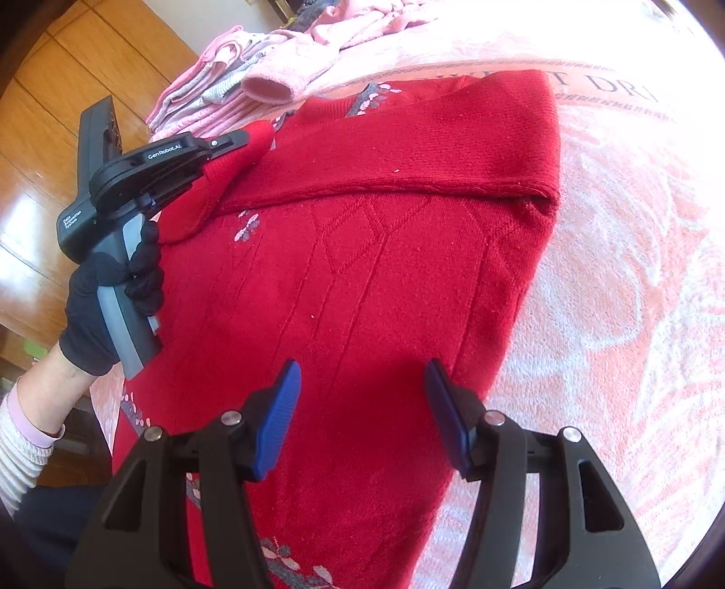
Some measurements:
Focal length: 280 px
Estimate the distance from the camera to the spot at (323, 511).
Looking through the camera, the spot at (323, 511) is about 11.2 cm away.
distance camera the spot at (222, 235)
The spot at (222, 235) sits 25.3 cm from the camera.
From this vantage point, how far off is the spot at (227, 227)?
Looking through the camera, the spot at (227, 227) is about 25.6 cm away.
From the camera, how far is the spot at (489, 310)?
Along the camera's viewing axis, the spot at (489, 310) is 12.0 cm out.
